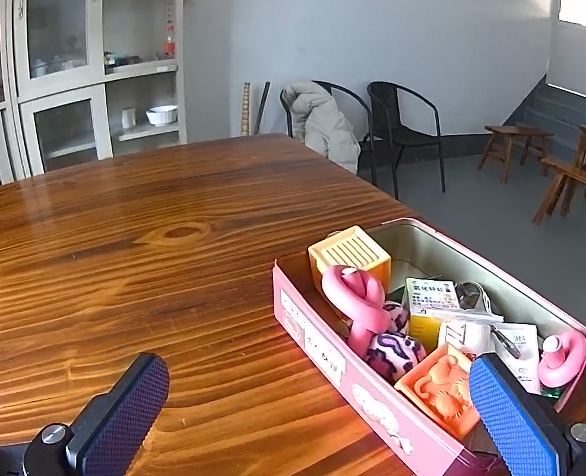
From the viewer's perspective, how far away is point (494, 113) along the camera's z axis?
309.8 cm

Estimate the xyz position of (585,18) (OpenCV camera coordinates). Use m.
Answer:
(3.318, -2.619, 2.614)

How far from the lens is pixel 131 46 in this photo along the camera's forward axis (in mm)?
1468

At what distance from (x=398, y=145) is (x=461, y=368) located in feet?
7.639

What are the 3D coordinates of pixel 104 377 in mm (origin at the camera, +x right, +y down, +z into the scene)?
(-151, 108, 247)

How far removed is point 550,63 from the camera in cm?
317.2

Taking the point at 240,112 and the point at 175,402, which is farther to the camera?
the point at 240,112

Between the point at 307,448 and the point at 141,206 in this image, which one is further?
the point at 141,206

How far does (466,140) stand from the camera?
3.064 m

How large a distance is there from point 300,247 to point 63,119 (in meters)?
1.490

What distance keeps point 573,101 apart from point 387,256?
14.350 feet

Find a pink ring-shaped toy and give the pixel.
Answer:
(562, 357)

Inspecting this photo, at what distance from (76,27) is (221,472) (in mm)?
1675

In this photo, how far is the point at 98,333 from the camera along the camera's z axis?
0.945 ft

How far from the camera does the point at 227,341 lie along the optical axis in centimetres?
28.9

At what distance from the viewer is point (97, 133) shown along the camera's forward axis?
140.8cm

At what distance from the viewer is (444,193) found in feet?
8.125

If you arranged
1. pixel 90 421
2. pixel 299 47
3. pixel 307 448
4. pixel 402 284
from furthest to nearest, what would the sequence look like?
pixel 299 47, pixel 402 284, pixel 307 448, pixel 90 421
